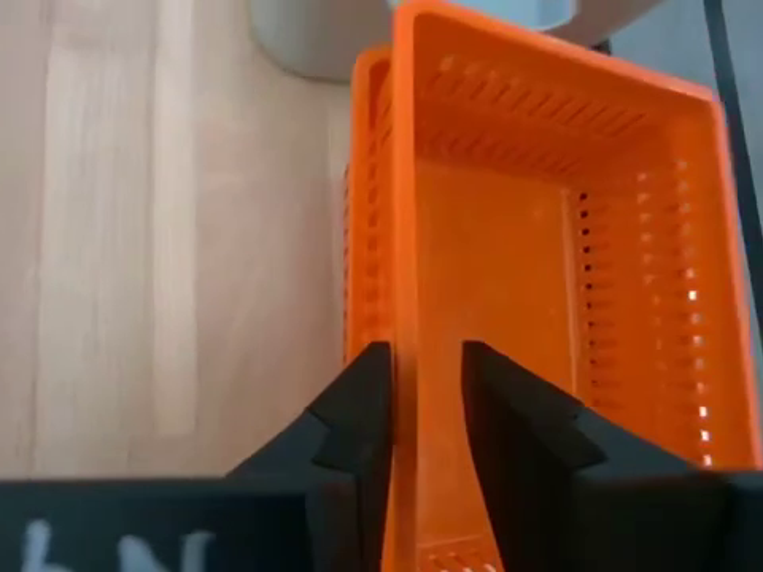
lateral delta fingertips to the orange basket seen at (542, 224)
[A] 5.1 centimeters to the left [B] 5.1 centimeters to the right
B
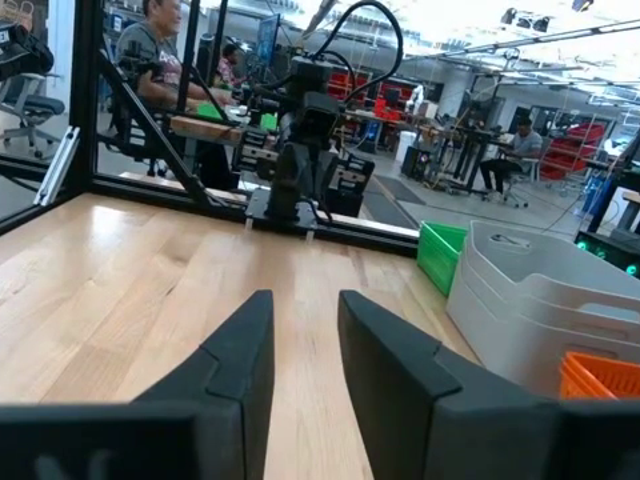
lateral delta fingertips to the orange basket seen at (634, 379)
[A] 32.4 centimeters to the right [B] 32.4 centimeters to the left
A
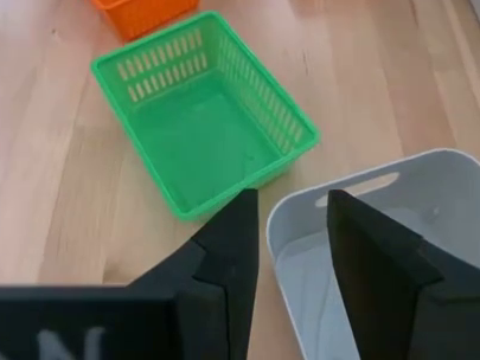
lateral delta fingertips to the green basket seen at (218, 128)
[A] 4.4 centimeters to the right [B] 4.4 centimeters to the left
B
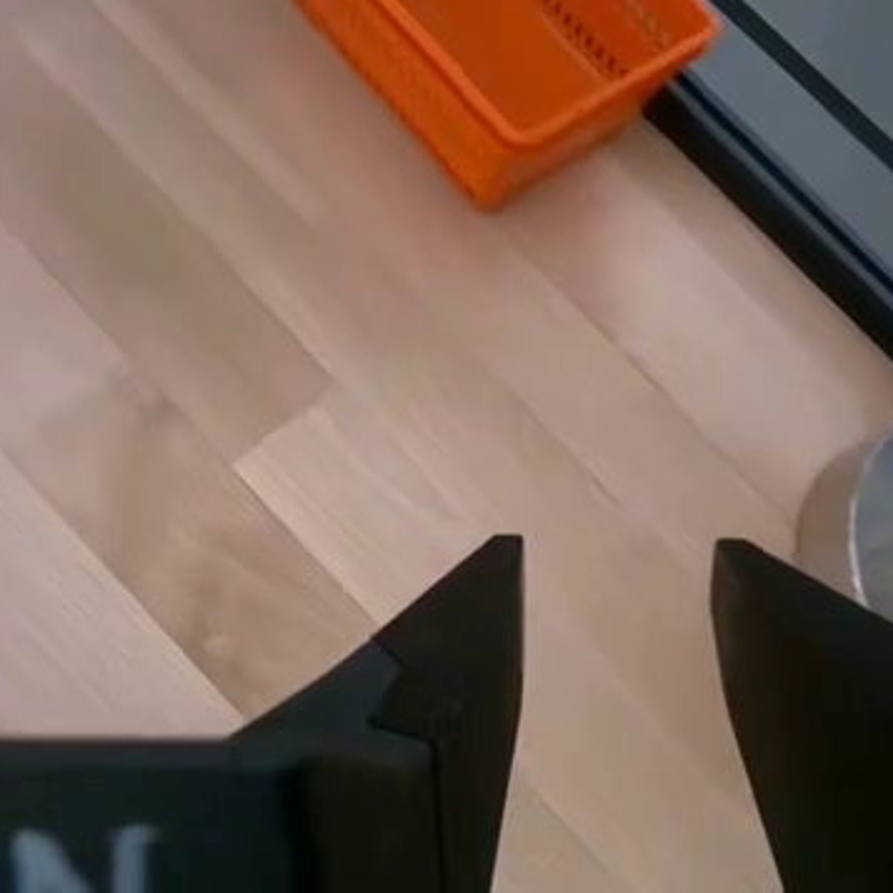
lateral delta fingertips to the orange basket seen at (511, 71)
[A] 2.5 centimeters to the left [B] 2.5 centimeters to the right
A
